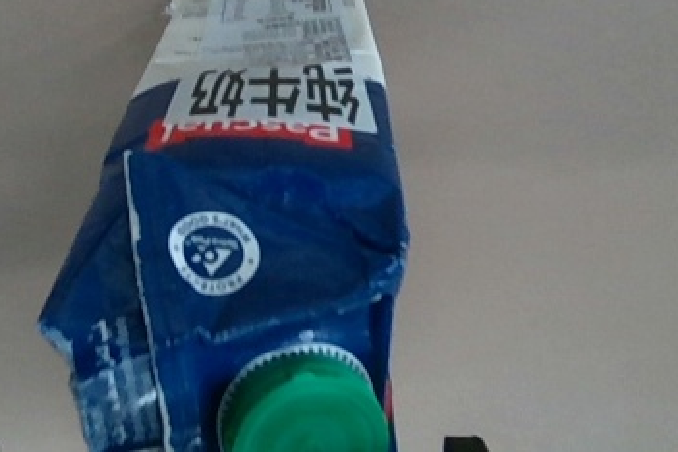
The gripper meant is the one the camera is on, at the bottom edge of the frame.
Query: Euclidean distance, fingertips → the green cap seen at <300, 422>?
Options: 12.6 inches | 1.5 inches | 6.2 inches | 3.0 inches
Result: 1.5 inches
